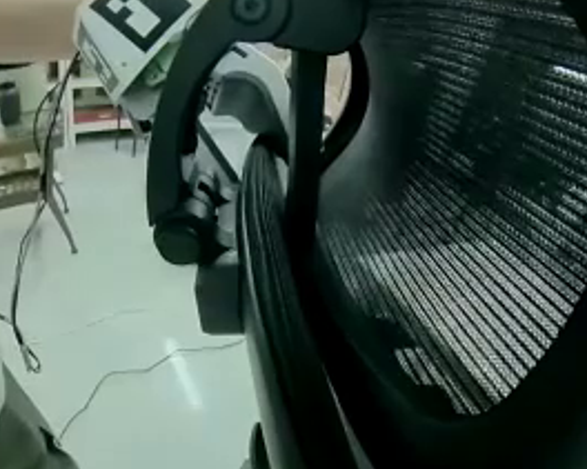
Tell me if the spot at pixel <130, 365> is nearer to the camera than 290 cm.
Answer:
Yep.
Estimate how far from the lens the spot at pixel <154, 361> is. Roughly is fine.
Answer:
126 cm.
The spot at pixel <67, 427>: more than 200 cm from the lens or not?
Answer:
Nope.
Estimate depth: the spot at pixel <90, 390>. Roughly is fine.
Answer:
110 cm.
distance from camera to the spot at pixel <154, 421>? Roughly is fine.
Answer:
103 cm.
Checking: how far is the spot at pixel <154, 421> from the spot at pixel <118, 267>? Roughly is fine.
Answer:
94 cm.
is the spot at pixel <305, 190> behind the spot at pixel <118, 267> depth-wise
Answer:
Nope.
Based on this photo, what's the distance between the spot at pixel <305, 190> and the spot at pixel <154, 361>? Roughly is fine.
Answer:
132 cm.
